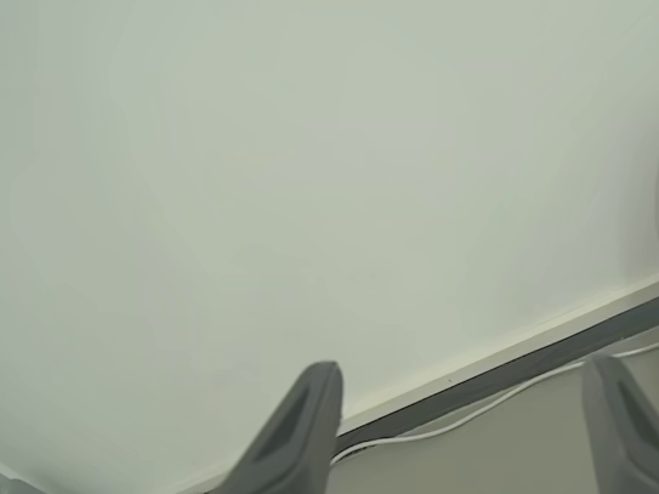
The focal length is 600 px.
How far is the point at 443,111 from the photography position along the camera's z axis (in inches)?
23.53

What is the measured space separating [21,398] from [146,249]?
331 mm

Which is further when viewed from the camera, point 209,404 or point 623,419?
point 209,404

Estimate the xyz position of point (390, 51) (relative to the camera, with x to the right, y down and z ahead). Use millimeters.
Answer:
(57, -178, 574)

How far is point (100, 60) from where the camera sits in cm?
61.8

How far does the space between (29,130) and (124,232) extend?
0.420ft

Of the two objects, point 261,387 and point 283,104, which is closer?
point 283,104

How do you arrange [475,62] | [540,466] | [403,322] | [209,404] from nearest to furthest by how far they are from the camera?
[475,62]
[540,466]
[403,322]
[209,404]

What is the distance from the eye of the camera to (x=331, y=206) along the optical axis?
2.196 ft

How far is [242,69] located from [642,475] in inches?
22.67

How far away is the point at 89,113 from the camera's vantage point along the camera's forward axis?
2.126 feet

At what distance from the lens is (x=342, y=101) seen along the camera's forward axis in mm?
606

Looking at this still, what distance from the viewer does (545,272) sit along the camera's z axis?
685 millimetres

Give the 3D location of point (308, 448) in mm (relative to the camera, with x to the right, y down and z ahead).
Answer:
(-3, 30, 89)

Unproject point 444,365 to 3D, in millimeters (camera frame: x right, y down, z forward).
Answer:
(152, 158, 782)

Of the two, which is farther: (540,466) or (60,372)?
(60,372)

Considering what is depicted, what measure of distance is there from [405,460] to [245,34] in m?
0.551

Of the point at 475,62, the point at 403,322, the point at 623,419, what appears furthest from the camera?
the point at 403,322

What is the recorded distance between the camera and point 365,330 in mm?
762

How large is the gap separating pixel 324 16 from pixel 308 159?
0.138 metres

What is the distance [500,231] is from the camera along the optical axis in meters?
0.662

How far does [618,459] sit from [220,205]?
63.0 centimetres

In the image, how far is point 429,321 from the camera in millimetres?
743
